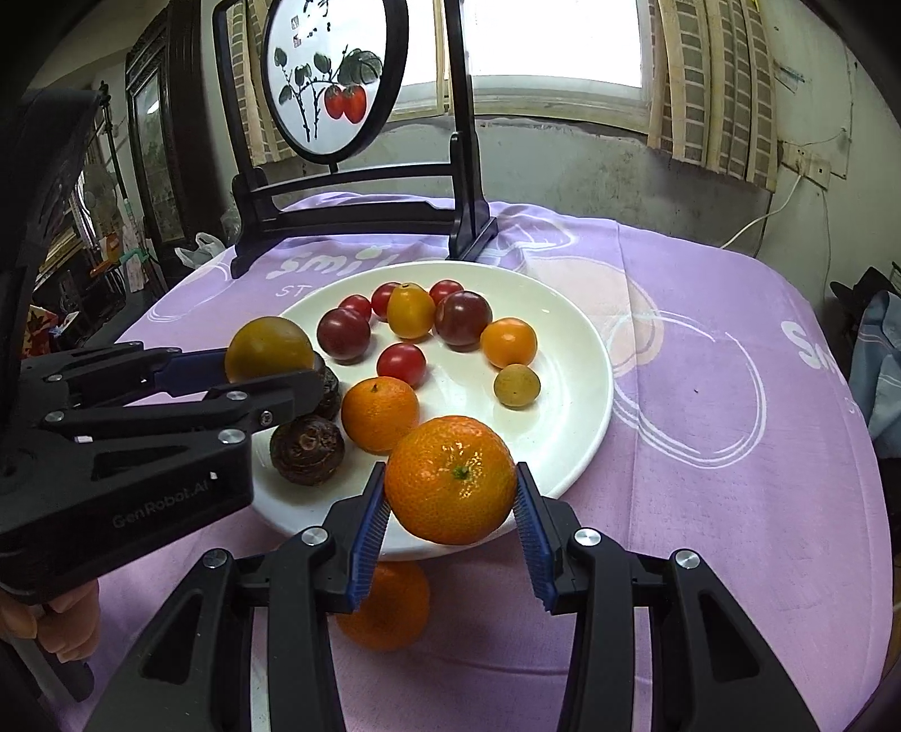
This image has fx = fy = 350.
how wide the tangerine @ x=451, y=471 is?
4.0 cm
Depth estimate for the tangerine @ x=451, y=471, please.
9.6 cm
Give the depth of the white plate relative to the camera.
18.5 cm
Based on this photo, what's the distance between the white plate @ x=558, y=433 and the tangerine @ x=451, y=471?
10.6 cm
